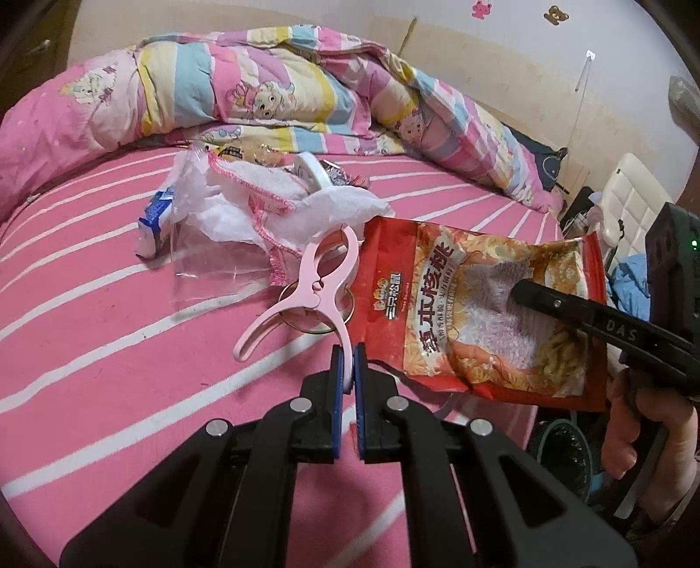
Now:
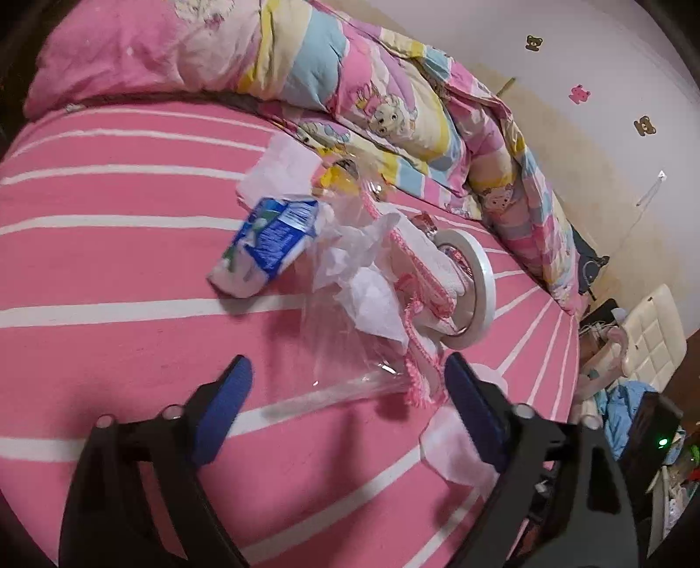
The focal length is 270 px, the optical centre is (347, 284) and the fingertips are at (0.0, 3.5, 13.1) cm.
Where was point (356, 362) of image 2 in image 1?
[247, 274]
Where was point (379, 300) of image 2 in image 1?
[231, 220]
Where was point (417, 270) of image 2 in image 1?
[251, 190]
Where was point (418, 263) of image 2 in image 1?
[248, 185]
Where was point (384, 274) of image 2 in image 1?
[235, 204]
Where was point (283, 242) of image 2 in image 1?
[158, 208]
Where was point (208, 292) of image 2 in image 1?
[136, 261]
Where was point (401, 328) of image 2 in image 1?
[253, 232]
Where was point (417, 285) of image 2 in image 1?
[257, 200]
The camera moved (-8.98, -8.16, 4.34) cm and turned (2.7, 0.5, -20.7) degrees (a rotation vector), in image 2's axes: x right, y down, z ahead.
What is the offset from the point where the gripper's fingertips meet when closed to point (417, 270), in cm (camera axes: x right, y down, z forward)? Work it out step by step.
Match in image 1: (251, 190)
Lens distortion: small
Corrected for the turn = (251, 190) rotated by (-2.7, -0.5, 20.7) degrees = (287, 176)
Disparity in x = 287 - 417 = -130 px
Pixels from centre = 287 - 347 = -60 px
Depth = (focal length · move right - pixels from centre · move ahead) / disparity = (270 · (-8.98) - (-60) · 4.34) / (-130) = (-2424.6 - (-260.4)) / (-130) = -2164.2 / (-130) = 16.6 cm
Right of the camera = (x - centre x) · depth / focal length = (417 - 347) · 16.6 / 270 = 4.3 cm
Down from the camera = (y - centre y) · depth / focal length = (270 - 284) · 16.6 / 270 = -0.9 cm
From the fingertips = (right, down, depth) - fingertips = (4.3, -0.9, 16.6) - (0.0, 3.5, 13.1) = (4.3, -4.4, 3.5) cm
Would the fingertips close on that exact spot? no
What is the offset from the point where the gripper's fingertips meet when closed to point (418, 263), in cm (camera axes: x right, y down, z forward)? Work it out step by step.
Match in image 1: (248, 185)
Lens distortion: significant, but it mostly cancels in the depth
Corrected for the turn = (248, 185) rotated by (-2.7, -0.5, 20.7) degrees = (286, 170)
Disparity in x = 286 - 418 = -132 px
Pixels from centre = 286 - 347 = -61 px
Depth = (focal length · move right - pixels from centre · move ahead) / disparity = (270 · (-8.98) - (-61) · 4.34) / (-132) = (-2424.6 - (-264.74)) / (-132) = -2159.86 / (-132) = 16.4 cm
Right of the camera ≈ 4.4 cm
Down from the camera ≈ -1.4 cm
From the fingertips = (right, down, depth) - fingertips = (4.4, -1.4, 16.4) - (0.0, 3.5, 13.1) = (4.4, -4.9, 3.3) cm
Would the fingertips close on that exact spot? no
